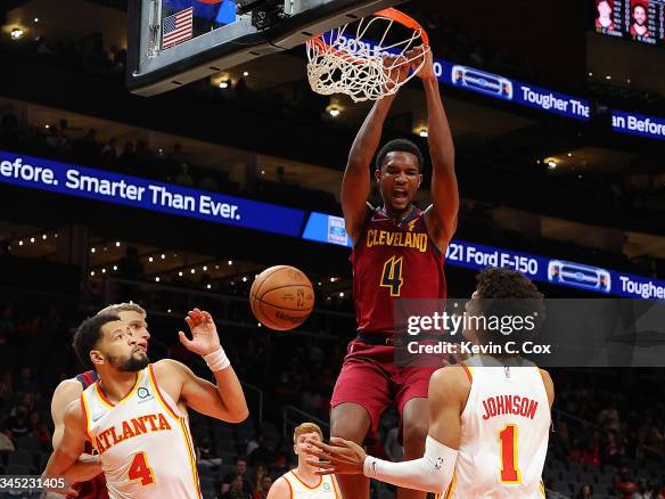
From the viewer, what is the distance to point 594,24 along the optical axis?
96.9 ft

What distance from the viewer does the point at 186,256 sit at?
28.7 meters

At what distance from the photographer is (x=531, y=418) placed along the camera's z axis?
4.95 m

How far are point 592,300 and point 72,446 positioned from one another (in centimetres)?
2265

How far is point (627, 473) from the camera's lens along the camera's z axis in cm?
2082

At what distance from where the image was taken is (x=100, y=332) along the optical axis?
20.1 feet

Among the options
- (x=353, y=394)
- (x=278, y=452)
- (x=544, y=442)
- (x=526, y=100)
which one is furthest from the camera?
(x=526, y=100)

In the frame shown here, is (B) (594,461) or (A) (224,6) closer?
(A) (224,6)

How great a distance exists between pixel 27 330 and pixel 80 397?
12904mm

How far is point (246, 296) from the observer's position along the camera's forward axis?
2398 centimetres

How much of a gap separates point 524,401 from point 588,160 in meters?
29.5

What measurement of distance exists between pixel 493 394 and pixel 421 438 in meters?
1.12

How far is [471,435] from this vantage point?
491 centimetres

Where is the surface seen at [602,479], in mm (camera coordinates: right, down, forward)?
(4594, 3898, 20661)

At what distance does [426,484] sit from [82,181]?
54.8ft

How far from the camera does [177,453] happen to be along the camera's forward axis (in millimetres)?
5913

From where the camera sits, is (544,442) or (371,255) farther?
(371,255)

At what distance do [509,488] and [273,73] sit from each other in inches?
956

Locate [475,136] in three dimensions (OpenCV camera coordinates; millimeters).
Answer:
(3834, -3040, 32629)

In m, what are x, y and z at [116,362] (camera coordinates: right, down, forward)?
(-1.07, 0.56, 6.01)

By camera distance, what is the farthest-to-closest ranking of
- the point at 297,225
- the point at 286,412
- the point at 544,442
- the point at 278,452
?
the point at 297,225 → the point at 286,412 → the point at 278,452 → the point at 544,442

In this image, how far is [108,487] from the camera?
601 centimetres
